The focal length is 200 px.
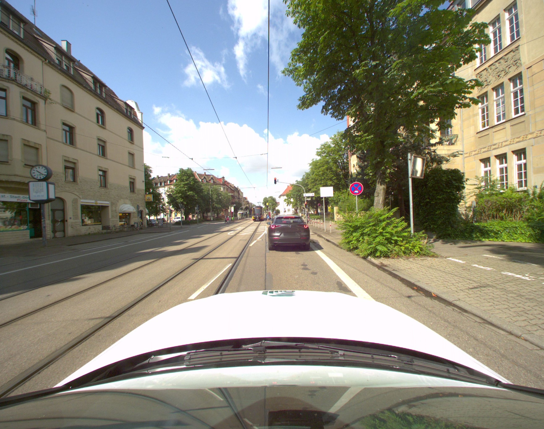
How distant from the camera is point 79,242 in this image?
15102 mm

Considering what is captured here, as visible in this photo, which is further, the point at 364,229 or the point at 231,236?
the point at 231,236

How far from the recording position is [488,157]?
12733 millimetres

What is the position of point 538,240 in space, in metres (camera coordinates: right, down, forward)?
(10.03, 1.03, 7.77)

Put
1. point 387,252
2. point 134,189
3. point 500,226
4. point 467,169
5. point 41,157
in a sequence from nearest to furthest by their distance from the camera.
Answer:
point 387,252 → point 500,226 → point 467,169 → point 41,157 → point 134,189

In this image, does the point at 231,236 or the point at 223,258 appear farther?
the point at 231,236

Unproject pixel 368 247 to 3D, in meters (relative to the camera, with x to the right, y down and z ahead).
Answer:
(3.01, 1.09, 6.60)

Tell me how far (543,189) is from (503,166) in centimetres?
247

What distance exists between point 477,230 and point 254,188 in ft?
85.7

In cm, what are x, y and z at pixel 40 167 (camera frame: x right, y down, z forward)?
(-1472, -283, 1274)

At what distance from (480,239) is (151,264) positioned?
12773mm

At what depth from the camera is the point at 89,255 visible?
991cm

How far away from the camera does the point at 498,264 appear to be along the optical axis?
16.7 ft

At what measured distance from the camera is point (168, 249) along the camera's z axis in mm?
9944

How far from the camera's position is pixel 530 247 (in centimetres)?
660

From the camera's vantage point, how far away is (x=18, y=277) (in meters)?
6.15

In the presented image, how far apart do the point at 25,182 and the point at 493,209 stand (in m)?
29.8

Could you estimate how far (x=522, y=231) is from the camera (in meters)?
8.08

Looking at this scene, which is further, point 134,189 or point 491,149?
point 134,189

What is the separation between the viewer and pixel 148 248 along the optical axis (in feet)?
35.3

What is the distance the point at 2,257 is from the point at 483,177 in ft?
90.0

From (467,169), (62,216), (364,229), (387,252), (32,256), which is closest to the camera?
(387,252)

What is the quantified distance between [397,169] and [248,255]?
9480 millimetres
